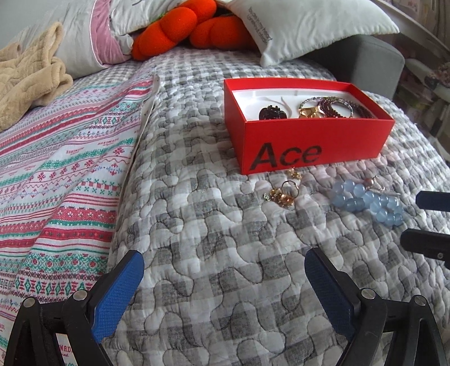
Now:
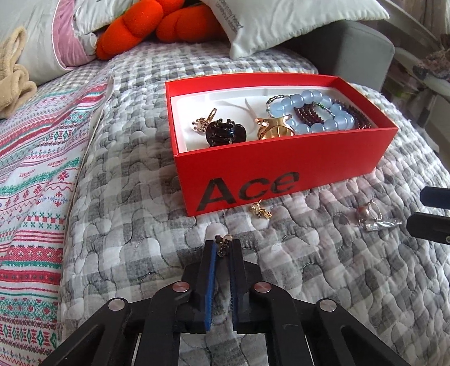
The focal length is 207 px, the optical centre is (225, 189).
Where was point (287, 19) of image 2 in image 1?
[310, 33]
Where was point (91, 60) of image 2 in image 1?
[127, 60]
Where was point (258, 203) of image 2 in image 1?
[292, 169]
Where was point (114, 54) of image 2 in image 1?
[150, 56]
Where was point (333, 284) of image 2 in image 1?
[348, 227]
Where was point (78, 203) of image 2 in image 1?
[142, 167]
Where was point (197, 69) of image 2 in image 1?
[233, 74]
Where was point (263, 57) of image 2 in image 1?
[289, 66]
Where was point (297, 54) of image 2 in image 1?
[318, 64]
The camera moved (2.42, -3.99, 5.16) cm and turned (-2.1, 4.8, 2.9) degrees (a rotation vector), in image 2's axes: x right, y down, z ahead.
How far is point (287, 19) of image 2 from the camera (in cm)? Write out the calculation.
Same point in image 1: (310, 33)
Lens distortion: too large to triangulate
Depth by eye ~ 29.4 cm
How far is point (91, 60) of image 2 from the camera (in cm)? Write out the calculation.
Same point in image 1: (127, 60)
Lens distortion: too large to triangulate
Depth by eye ~ 53.3 cm
